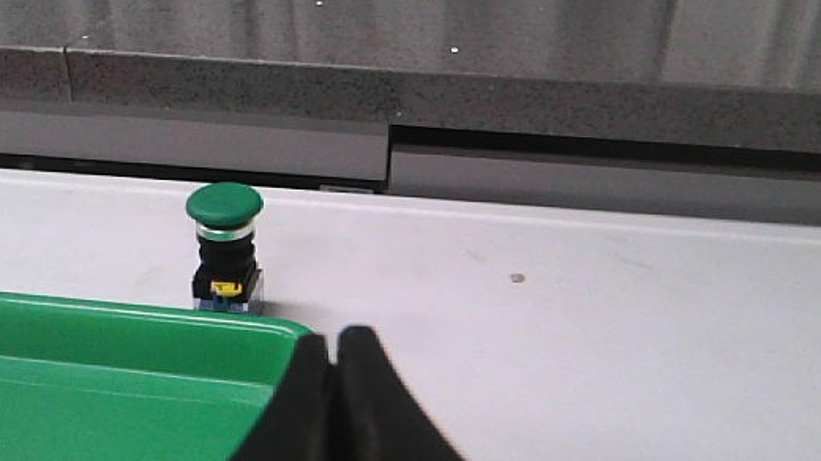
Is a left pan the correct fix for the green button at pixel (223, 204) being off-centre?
yes
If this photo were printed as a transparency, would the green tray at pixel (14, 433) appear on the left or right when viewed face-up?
left
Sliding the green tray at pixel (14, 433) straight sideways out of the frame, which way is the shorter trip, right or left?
left
